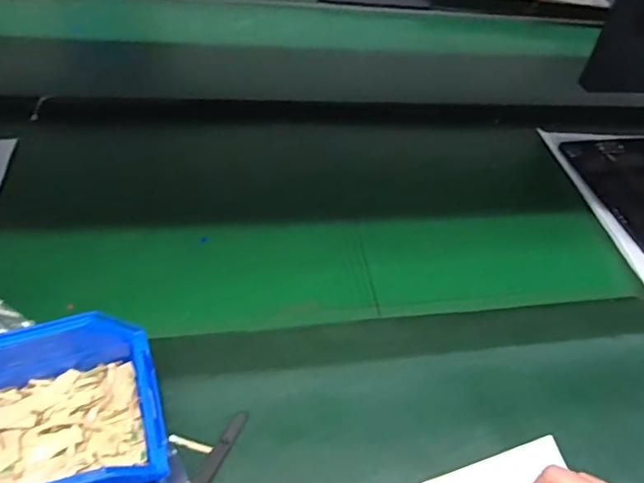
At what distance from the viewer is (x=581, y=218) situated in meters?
0.575

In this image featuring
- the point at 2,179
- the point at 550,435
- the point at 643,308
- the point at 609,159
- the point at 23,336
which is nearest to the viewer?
the point at 23,336

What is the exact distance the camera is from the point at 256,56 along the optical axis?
882 millimetres

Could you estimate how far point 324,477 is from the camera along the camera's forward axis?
14.12 inches

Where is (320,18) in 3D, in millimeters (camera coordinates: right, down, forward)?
(0, -394, 906)

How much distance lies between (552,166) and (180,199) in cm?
46.8

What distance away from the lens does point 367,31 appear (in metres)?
0.904

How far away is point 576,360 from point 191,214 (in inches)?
16.90

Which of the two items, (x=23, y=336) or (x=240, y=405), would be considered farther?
(x=240, y=405)

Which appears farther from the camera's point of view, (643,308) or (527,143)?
(527,143)

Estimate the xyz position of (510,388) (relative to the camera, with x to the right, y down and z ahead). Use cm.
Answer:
(15.7, 12.2, 40.7)

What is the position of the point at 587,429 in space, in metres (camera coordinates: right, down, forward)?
(0.212, 0.150, 0.386)

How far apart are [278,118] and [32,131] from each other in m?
0.301

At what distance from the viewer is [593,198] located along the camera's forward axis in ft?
1.946

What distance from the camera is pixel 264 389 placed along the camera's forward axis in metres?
0.394

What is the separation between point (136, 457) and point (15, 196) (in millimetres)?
315

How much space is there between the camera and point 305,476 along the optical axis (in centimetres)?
35.8

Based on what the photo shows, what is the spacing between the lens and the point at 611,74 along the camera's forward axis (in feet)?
2.184

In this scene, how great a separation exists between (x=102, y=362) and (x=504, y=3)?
928 millimetres

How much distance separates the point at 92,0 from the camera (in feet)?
3.040

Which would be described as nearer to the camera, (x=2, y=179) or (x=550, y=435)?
(x=550, y=435)

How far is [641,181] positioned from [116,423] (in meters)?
0.646

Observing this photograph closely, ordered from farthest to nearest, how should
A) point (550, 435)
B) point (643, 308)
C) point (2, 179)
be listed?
point (2, 179) > point (643, 308) > point (550, 435)
